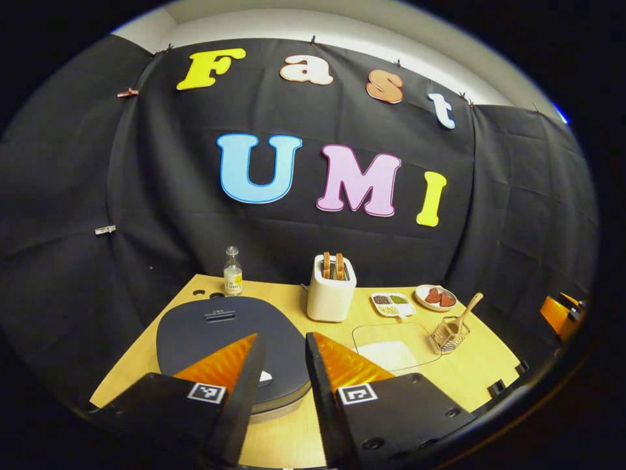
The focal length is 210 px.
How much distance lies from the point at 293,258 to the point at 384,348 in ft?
1.74

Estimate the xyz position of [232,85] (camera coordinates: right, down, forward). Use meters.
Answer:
(-0.315, -0.744, 0.627)

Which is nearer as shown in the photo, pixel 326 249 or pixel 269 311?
pixel 269 311

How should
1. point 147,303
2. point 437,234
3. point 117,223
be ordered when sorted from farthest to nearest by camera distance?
point 437,234 > point 147,303 > point 117,223

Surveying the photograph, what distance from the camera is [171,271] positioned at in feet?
2.38

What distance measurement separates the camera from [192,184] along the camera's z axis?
2.253 ft

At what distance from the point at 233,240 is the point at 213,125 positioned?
553 mm

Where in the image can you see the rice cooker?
(231, 339)

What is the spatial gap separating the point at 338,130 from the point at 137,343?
1.06 meters

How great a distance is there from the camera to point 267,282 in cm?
84.3

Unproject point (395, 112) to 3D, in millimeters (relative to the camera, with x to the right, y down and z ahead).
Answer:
(410, -646, 766)

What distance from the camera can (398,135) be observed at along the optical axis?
0.80 m

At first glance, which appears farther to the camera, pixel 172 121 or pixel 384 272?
pixel 384 272

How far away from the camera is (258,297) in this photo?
0.66 m

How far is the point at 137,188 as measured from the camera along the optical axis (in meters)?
0.62

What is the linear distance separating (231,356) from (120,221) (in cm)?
90.5

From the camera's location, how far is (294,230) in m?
0.82

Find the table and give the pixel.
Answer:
(476,375)

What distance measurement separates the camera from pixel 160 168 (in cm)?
63.0
